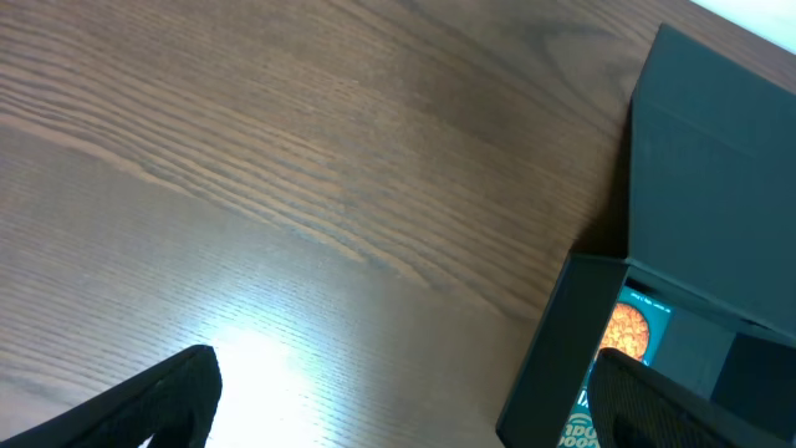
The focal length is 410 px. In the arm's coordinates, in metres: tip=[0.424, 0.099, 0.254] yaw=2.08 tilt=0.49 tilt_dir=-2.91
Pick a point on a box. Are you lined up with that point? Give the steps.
Box: at (703, 259)
Going straight down, the gripper lands at: (356, 265)
Offset right in the image ≈ 0.274 m
Offset up in the image ≈ 0.009 m
Image right, in the arm's axes = (cos(yaw), sin(yaw)) = (cos(2.08), sin(2.08)) = (-0.487, 0.873)
Image up, in the arm's axes = (-sin(yaw), cos(yaw)) = (-0.873, -0.487)
Move = offset right * image right + offset up * image up = 0.274 * (-0.487, 0.873) + 0.009 * (-0.873, -0.487) = (-0.141, 0.235) m
New position = tip + move = (0.424, 0.099) + (-0.141, 0.235) = (0.283, 0.334) m
Distance to move = sqrt((-0.141)^2 + 0.235^2) = 0.274 m
Lined up (within 0.02 m)? 0.274 >= 0.02, so no
